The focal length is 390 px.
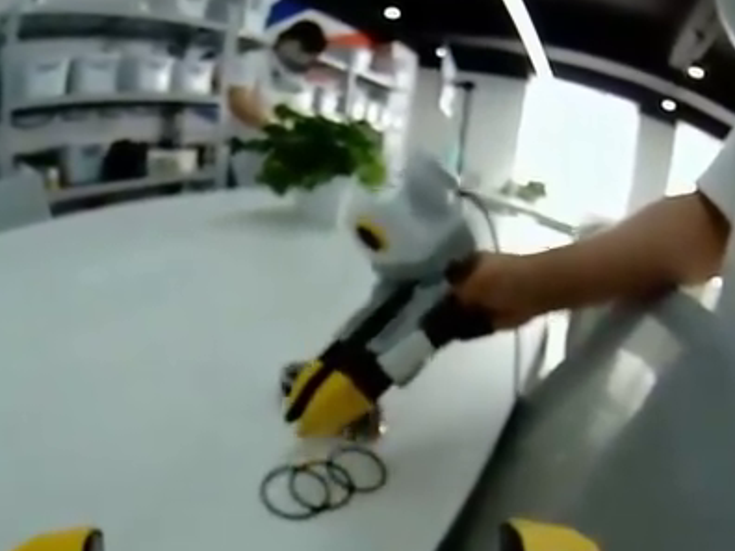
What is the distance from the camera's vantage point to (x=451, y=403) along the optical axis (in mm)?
350

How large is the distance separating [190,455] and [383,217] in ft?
0.680

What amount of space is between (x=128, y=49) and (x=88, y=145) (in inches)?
35.52

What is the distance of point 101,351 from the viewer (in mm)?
325

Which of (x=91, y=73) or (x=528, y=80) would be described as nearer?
(x=91, y=73)

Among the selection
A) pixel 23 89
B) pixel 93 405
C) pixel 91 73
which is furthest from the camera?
pixel 91 73

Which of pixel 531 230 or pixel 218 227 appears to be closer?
pixel 218 227

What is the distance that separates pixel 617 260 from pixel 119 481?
39.8cm

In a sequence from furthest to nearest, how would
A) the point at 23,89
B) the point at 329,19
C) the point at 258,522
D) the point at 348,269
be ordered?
the point at 329,19 > the point at 23,89 > the point at 348,269 > the point at 258,522

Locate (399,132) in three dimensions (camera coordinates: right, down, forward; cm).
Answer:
(47.2, -186.2, 491.4)

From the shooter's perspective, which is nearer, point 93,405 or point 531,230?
point 93,405

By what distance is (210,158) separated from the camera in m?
2.977

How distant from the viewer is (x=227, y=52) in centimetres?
219.6

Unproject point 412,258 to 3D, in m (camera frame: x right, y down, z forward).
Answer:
(0.029, -0.011, 0.248)

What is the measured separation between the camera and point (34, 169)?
179.4cm

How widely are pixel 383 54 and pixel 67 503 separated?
190.85 inches

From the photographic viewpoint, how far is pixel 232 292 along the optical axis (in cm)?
51.1

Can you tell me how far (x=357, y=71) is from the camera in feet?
11.648

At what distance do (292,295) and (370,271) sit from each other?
0.187m

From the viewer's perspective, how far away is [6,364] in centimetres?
26.6

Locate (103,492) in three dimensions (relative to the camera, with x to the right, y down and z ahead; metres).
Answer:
(-0.165, 0.134, 0.180)

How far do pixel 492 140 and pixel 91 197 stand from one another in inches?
188.95

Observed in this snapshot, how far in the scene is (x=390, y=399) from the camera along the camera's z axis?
34.1 centimetres
